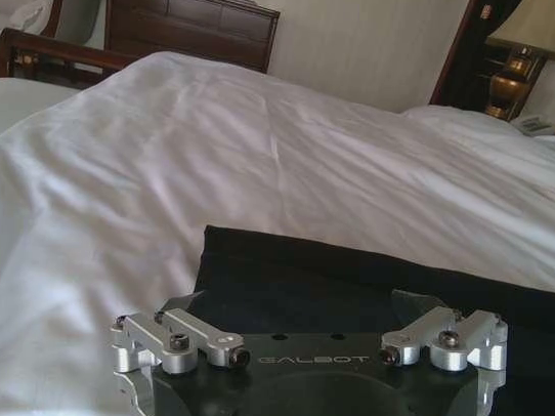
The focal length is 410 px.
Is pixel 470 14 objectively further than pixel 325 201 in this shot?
Yes

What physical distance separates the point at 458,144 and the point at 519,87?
1385mm

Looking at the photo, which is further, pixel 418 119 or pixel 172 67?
pixel 418 119

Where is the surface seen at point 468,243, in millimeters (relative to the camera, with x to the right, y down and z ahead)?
(289, 54, 610)

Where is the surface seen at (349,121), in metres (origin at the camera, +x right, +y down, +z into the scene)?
(0.197, -0.236, 1.103)

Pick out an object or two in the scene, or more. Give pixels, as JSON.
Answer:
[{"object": "shirt", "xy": [380, 282]}]

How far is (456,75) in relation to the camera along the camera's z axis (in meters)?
3.472

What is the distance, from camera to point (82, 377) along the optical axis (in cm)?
24.9

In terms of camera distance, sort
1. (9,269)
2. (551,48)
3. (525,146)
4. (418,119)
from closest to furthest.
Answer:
(9,269)
(525,146)
(418,119)
(551,48)

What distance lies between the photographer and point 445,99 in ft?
11.685

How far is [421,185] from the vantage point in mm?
791

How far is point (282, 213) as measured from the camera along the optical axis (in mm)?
520

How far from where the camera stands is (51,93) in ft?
4.343

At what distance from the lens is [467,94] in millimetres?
3540

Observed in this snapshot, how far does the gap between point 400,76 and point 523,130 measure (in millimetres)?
1662

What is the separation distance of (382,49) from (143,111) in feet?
10.275

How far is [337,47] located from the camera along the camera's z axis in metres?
3.401

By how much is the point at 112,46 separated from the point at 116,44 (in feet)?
0.112
